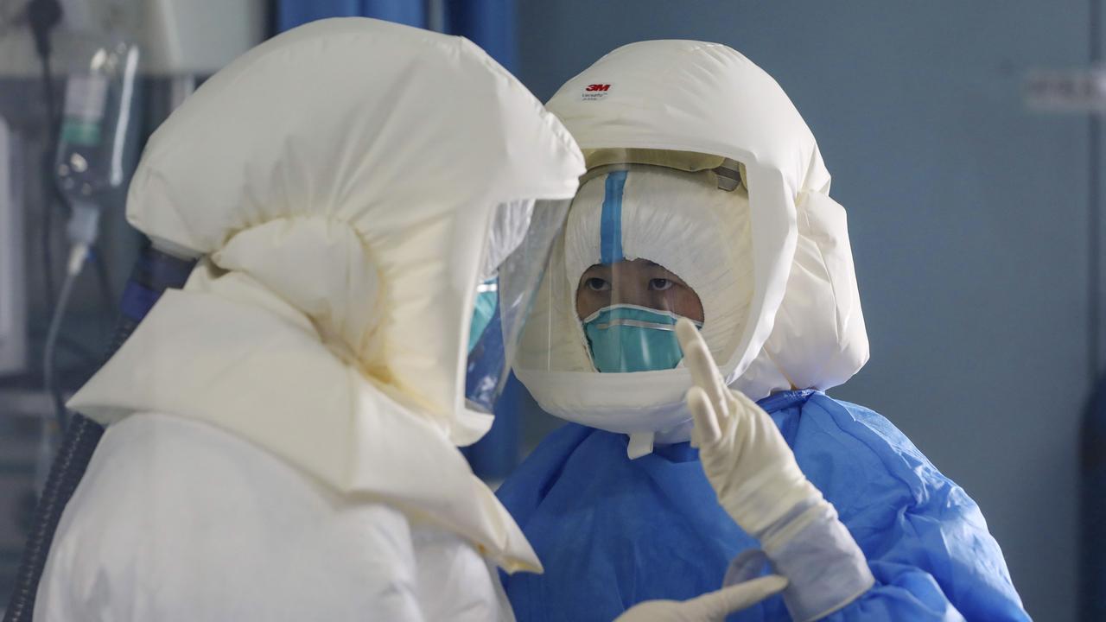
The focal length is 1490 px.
### How far is the white protective hood at 336,257 from me, looking through this camera in metres?
1.21 meters, roughly.

### Quick check: how far is the latex glove at 740,445 from the surgical face mask at 632,339 in metres?
My estimate is 0.23 meters.

### If I'm looking through this camera, how far away is the clear face shield at 635,264 in metres?
Somewhere near 1.56 meters.

### The latex glove at 740,445 vs the spot at 231,501: is the first one farther from the camera?
yes

### If you measured straight from the white protective hood at 336,257 to the clear face shield at 635,264 with a ruler, what would you get in metres?
They're about 0.44 meters apart.

### Now find how far the blue gown at 697,542 is from the spot at 560,168. Measure in metres.
About 0.43 meters, straight-line.

### If you stretched a string from the spot at 231,501 straight to the spot at 776,264, how long would it be in metres?
Close to 0.63 meters.

### Taking 3 meters as the threshold, is the surgical face mask at 632,339 beyond it from the camera?
no

